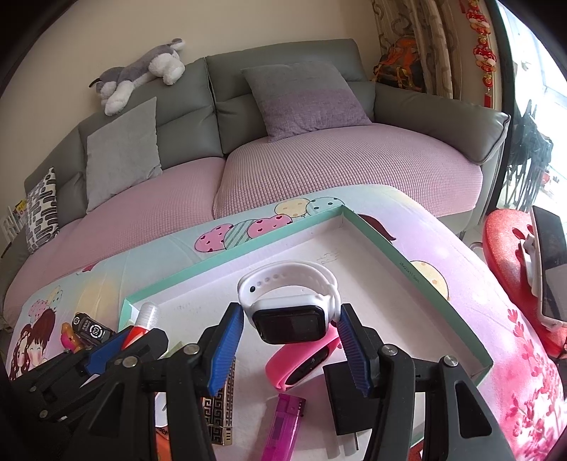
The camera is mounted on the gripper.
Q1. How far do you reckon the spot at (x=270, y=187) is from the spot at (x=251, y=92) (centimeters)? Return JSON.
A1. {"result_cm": 64.6}

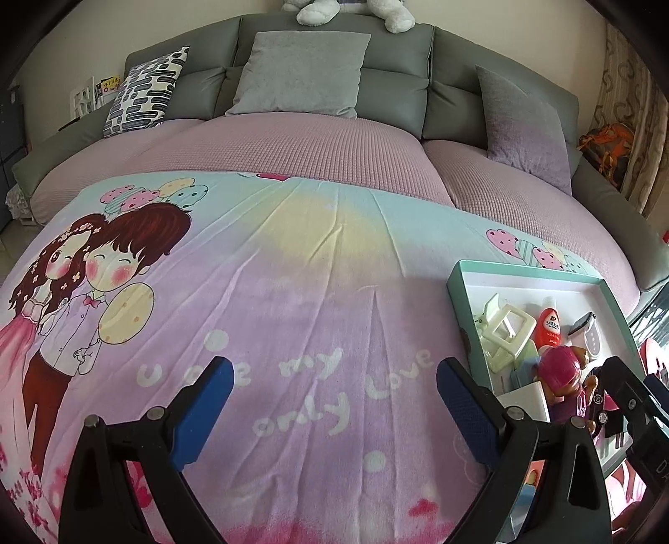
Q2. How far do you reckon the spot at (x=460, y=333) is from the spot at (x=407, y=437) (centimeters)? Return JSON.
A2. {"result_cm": 9.6}

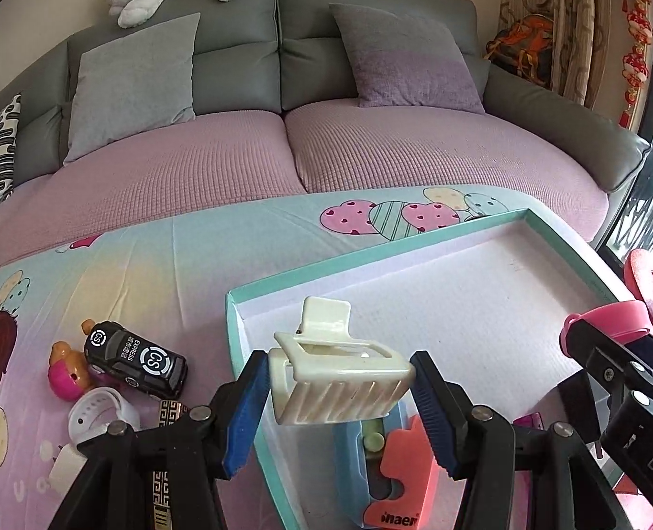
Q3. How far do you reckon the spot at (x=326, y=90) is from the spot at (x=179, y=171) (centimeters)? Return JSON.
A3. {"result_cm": 54.5}

